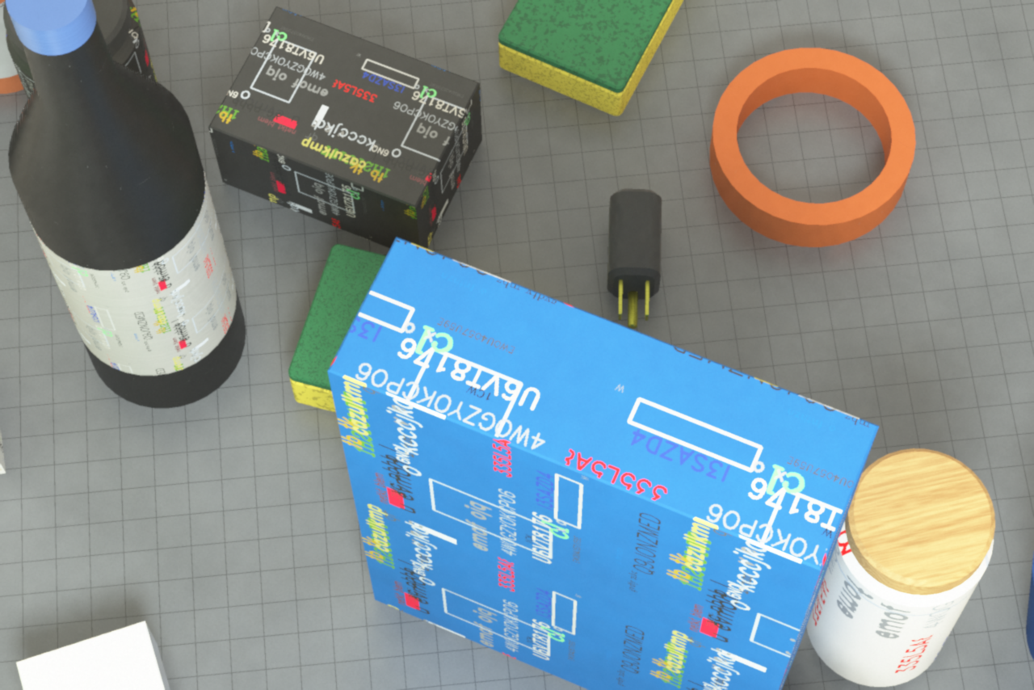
the bottle at column 123, row 212 / pixel column 79, row 46 distance (m): 0.094
the jar at column 902, row 567 / the box at column 347, row 131 distance (m): 0.351
pixel column 493, row 664 / pixel column 16, row 357 distance (m): 0.277
pixel column 758, row 49 / pixel column 1001, row 550 distance (m): 0.288
pixel column 479, row 162 / pixel column 861, row 77 distance (m): 0.194
depth gap pixel column 479, row 162 vs the bottle at column 123, row 212 (m): 0.227
the jar at column 902, row 567 depth estimate (m): 0.911
